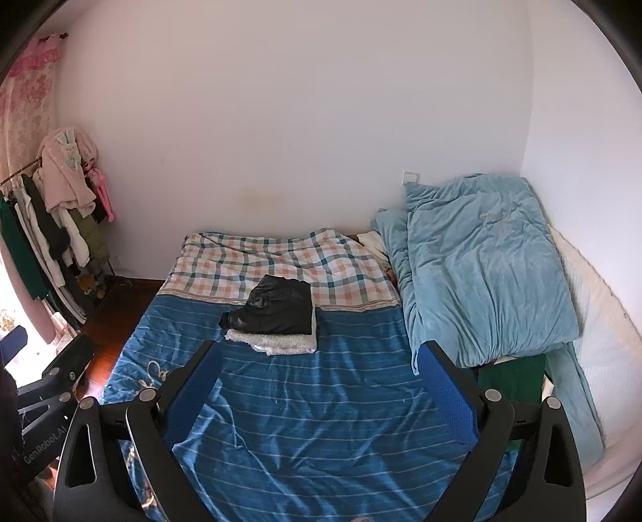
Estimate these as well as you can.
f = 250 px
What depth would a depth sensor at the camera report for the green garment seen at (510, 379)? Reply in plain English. Measured from the camera, the green garment seen at (510, 379) is 57.2 cm away.
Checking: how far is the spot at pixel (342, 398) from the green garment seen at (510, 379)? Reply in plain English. In the real scene, the spot at pixel (342, 398) and the green garment seen at (510, 379) are separated by 56.5 cm, point to point.
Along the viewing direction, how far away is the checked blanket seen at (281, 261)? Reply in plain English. The estimated depth of the checked blanket seen at (281, 261) from the camera is 124.4 cm.
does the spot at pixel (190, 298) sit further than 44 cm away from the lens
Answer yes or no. yes
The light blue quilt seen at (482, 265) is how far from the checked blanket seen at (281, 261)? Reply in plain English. A straight line from the checked blanket seen at (281, 261) to the light blue quilt seen at (482, 265) would be 91.3 cm long.
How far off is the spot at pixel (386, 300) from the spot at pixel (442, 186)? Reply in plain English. The Euclidean distance from the spot at pixel (442, 186) to the spot at pixel (386, 300) measures 68.9 cm.
